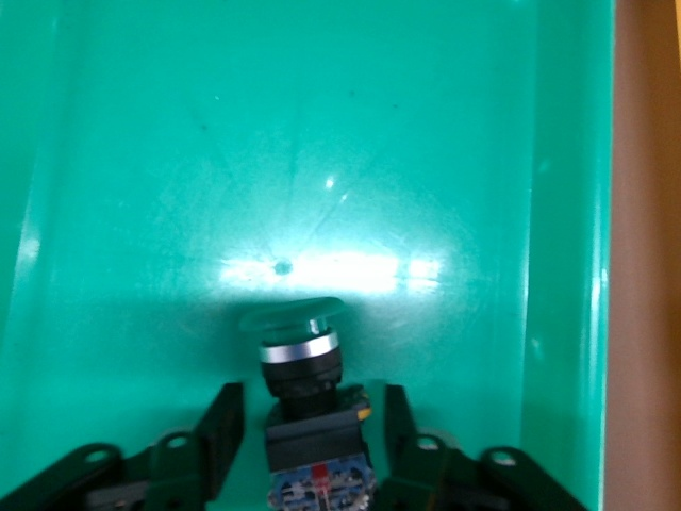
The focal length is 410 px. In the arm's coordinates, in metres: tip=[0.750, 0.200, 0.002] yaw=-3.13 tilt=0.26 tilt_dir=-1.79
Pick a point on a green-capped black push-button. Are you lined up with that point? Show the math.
Green-capped black push-button: at (303, 373)
Going straight down, the gripper lands at: (316, 407)
Offset right in the image ≈ -0.004 m
Offset up in the image ≈ 0.017 m
Image right, in the arm's axes = (cos(yaw), sin(yaw)) = (cos(-3.13), sin(-3.13)) = (-1.000, -0.012)
Image up, in the arm's axes = (-sin(yaw), cos(yaw)) = (0.012, -1.000)
Move = offset right × image right + offset up × image up = -0.004 × (-1.000, -0.012) + 0.017 × (0.012, -1.000) = (0.004, -0.017) m
Target = tip + move = (0.750, 0.200) + (0.004, -0.017) = (0.754, 0.183) m
Length of the move = √(0.004² + (-0.017)²) = 0.017 m
Lined up (within 0.02 m)? 0.017 < 0.02, so yes
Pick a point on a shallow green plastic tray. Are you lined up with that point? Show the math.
Shallow green plastic tray: at (128, 160)
Going straight down, the gripper lands at: (316, 407)
Offset right in the image ≈ -0.078 m
Offset up in the image ≈ 0.102 m
Image right, in the arm's axes = (cos(yaw), sin(yaw)) = (cos(-3.13), sin(-3.13)) = (-1.000, -0.012)
Image up, in the arm's axes = (-sin(yaw), cos(yaw)) = (0.012, -1.000)
Move = offset right × image right + offset up × image up = -0.078 × (-1.000, -0.012) + 0.102 × (0.012, -1.000) = (0.079, -0.101) m
Target = tip + move = (0.750, 0.200) + (0.079, -0.101) = (0.829, 0.099) m
Length of the move = √(0.079² + (-0.101)²) = 0.128 m
Lined up (within 0.02 m)? 0.128 ≥ 0.02, so no
